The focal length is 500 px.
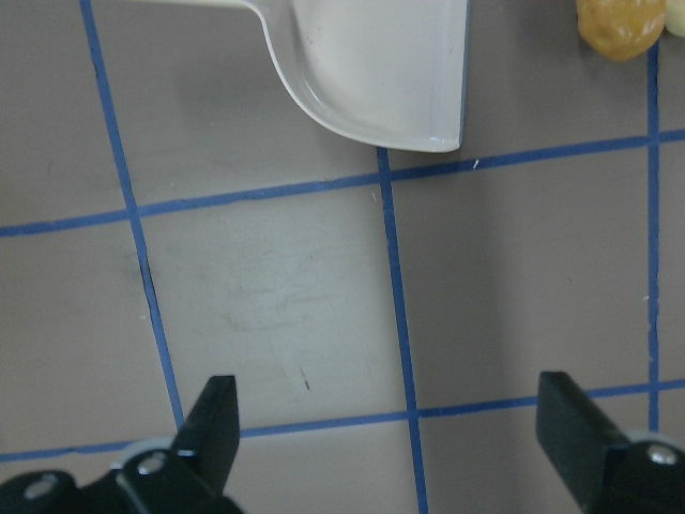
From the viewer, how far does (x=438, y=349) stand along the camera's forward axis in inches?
19.30

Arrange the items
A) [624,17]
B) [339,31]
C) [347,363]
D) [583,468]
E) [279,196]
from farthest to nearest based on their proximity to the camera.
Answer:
1. [347,363]
2. [279,196]
3. [339,31]
4. [624,17]
5. [583,468]

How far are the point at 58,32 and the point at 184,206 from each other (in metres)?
0.18

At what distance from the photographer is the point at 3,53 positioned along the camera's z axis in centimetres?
44.3

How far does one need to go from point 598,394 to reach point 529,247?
0.17 m

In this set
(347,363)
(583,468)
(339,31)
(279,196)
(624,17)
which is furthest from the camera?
(347,363)

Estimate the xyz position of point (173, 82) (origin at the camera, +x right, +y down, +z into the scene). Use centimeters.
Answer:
(-15.7, -15.4, 44.4)

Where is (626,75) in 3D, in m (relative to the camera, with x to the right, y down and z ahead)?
(0.238, -0.156, 0.430)

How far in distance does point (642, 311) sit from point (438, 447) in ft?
0.79

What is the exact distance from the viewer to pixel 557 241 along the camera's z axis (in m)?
0.46

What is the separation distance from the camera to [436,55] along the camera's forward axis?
16.86 inches

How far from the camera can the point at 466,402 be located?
0.50 metres

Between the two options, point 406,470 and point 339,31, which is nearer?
point 339,31

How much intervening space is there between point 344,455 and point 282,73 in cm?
37.6

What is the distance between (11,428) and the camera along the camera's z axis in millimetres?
524

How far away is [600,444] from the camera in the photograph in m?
0.11

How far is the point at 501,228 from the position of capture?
463 mm

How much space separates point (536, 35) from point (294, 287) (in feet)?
1.01

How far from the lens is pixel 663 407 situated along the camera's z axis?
1.625 feet

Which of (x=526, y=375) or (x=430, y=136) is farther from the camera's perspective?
(x=526, y=375)

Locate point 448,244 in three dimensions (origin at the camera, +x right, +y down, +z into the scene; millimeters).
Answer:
(92, -11, 468)

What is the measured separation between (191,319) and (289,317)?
9.7 cm

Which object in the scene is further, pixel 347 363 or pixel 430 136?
pixel 347 363
